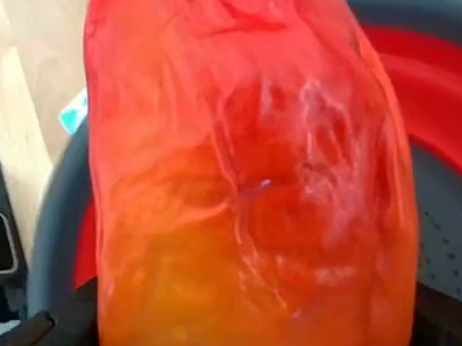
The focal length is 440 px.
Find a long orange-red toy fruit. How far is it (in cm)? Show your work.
Pixel: (251, 160)
Edge pixels: (96, 202), (412, 186)
Apparent span = √((412 − 96)² + (202 − 186)²) = 316 px
Actual span ≈ 5.0 cm
Depth = focal length × actual span / apparent span = 440 × 5.0 / 316 = 7.0 cm
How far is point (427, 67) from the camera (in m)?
0.136
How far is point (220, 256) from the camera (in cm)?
6.3
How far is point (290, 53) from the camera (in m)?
0.066
